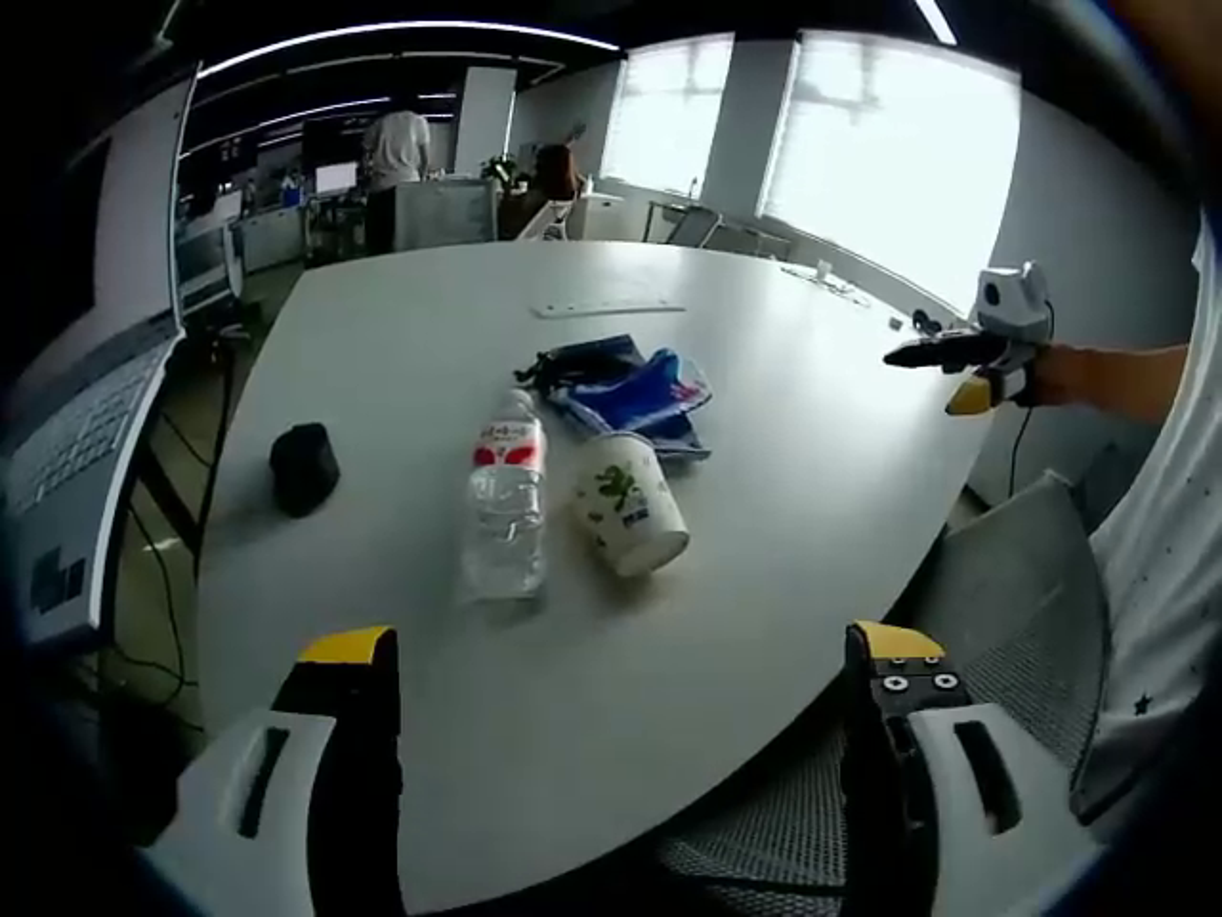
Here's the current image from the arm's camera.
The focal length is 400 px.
the paper cup @ (625, 505) real width	6 centimetres.
depth reading for the black computer mouse	25 centimetres.
length estimate for the paper cup @ (625, 505)	9 centimetres.
